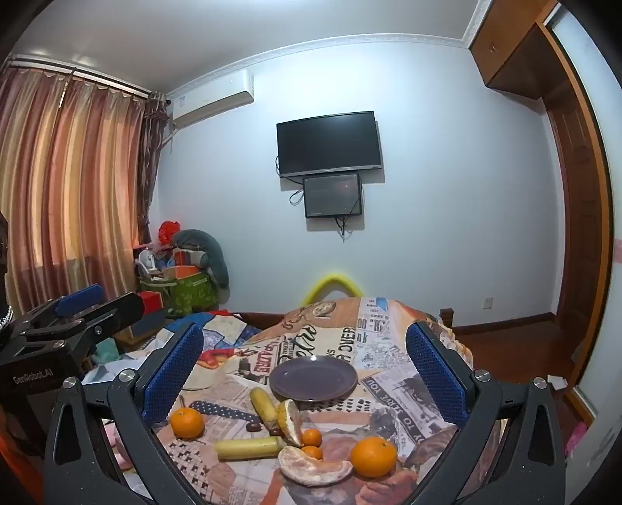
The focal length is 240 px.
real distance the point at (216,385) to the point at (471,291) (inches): 71.2
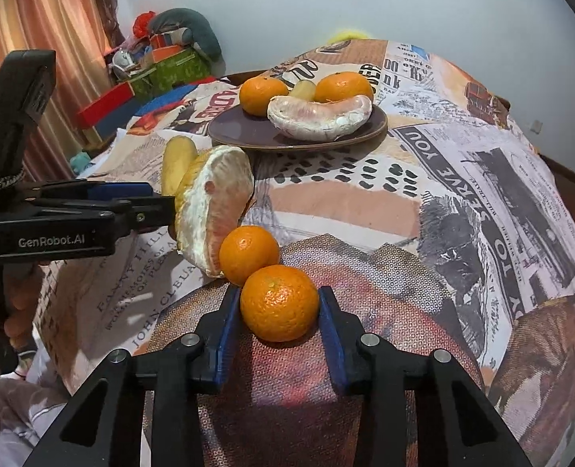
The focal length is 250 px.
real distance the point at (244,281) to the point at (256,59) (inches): 65.7
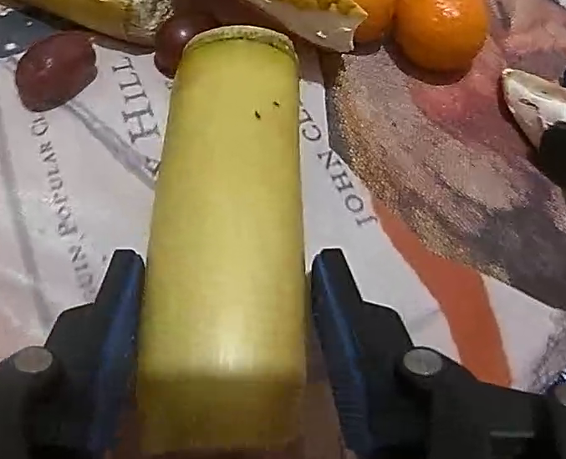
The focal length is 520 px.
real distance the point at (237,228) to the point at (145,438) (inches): 2.0
